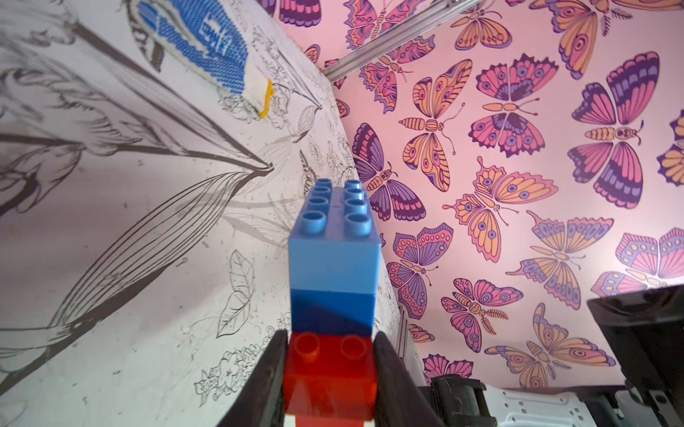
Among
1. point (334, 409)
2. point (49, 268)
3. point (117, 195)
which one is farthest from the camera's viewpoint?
point (117, 195)

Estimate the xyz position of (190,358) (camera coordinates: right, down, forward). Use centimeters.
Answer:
(-9.1, 9.0, 15.5)

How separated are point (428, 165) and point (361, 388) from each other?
2.307ft

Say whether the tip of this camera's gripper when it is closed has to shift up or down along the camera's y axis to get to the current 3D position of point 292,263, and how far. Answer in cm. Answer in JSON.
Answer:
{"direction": "up", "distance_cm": 3.3}

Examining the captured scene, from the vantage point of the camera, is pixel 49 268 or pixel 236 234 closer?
pixel 49 268

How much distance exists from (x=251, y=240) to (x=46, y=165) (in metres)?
0.141

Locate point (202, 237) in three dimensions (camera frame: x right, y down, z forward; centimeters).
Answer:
(-10.1, 2.1, 18.8)

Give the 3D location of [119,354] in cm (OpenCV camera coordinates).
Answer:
(-11.0, 7.1, 12.5)

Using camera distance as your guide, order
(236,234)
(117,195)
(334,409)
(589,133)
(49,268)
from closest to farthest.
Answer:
(334,409) < (49,268) < (117,195) < (236,234) < (589,133)

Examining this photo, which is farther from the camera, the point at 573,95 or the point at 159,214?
the point at 573,95

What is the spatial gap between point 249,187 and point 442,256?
0.638m

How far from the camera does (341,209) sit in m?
0.105

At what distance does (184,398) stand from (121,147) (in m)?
0.152

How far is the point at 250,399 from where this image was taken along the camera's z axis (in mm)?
62

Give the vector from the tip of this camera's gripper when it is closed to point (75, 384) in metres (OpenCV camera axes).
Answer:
(-0.116, 0.024, 0.013)

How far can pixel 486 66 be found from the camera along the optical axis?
0.630 m

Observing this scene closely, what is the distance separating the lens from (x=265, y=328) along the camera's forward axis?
221mm

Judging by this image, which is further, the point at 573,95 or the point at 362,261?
the point at 573,95

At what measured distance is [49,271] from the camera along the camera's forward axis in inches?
4.35

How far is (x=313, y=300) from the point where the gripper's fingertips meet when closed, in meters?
0.021

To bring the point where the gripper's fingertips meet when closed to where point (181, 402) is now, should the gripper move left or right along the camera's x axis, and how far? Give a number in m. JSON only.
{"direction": "left", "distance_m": 0.090}

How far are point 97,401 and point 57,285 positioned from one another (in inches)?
2.15

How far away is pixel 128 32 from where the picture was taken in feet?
0.587

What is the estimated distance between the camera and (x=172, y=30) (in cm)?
21.5

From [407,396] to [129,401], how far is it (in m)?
0.145

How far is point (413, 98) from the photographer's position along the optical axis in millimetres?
700

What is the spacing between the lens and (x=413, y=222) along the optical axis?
732 mm
